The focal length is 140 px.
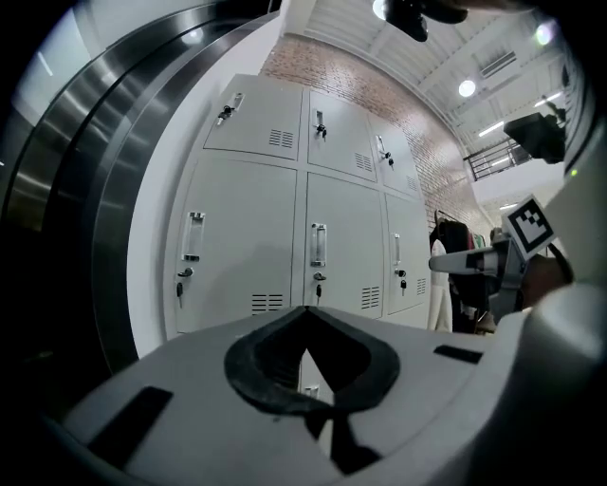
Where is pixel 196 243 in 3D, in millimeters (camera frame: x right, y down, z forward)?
(-227, 5, 260)

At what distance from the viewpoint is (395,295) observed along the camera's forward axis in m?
0.413

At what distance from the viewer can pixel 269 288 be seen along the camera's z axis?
0.299 m

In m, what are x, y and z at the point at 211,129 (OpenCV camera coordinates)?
(-0.255, -0.305, 0.290)

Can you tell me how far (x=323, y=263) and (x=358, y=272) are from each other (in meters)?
0.112

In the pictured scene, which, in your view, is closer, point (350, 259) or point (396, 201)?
point (350, 259)

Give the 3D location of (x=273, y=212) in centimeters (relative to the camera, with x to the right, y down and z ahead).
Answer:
(-7.2, -6.7, 32.3)

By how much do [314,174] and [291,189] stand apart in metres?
0.085

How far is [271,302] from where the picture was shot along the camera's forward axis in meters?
0.294

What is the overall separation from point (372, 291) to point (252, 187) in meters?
0.428

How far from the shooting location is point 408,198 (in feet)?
1.651

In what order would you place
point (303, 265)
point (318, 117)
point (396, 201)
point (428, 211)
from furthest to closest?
1. point (428, 211)
2. point (396, 201)
3. point (318, 117)
4. point (303, 265)

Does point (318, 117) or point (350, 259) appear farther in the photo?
point (318, 117)

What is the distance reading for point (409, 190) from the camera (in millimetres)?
516

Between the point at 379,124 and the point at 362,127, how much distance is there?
6.30 inches

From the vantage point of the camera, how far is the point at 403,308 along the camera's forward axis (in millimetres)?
421

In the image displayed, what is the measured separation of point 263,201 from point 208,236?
0.144 meters

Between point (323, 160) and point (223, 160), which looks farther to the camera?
point (323, 160)

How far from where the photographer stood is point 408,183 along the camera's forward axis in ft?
1.711

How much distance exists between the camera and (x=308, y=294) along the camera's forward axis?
324 mm

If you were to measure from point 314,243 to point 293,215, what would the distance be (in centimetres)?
8.3

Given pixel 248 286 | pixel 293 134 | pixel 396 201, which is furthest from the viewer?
pixel 396 201

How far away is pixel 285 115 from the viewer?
36.8 centimetres
